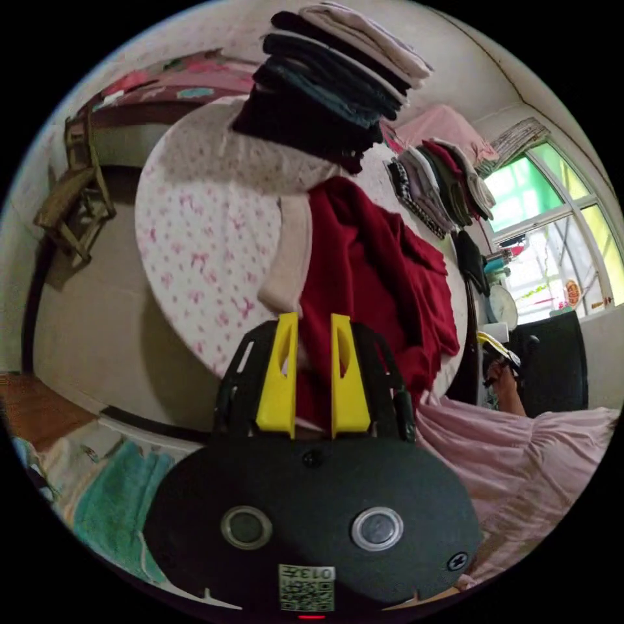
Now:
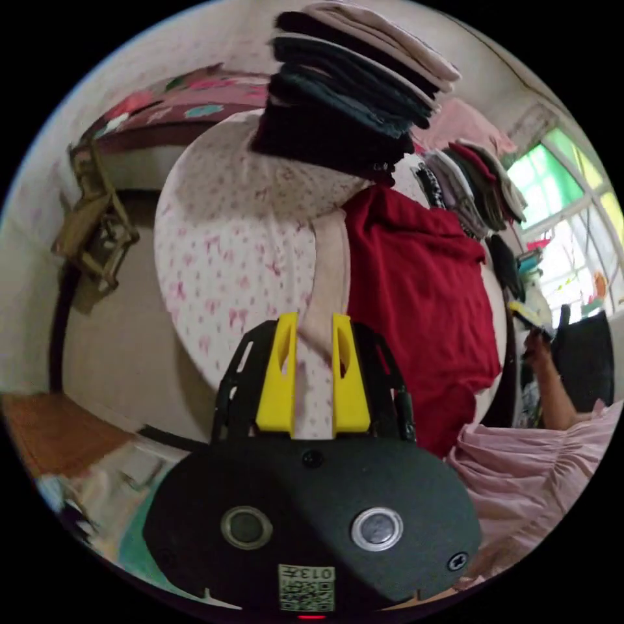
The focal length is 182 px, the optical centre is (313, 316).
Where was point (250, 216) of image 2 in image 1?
[222, 181]
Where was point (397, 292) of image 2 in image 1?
[351, 258]
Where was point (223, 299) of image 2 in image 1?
[188, 245]
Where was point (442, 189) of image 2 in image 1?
[410, 181]
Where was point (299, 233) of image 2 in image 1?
[263, 198]
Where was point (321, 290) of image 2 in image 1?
[277, 244]
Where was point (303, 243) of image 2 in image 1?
[265, 206]
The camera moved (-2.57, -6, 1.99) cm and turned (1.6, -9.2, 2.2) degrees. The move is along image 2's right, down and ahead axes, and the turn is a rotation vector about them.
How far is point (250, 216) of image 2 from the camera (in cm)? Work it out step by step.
Match in image 1: (222, 181)
Lens distortion: too large to triangulate
Depth by eye ≈ 23.2 cm
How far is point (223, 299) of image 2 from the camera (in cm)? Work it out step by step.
Match in image 1: (188, 245)
Lens distortion: too large to triangulate
Depth by eye ≈ 19.8 cm
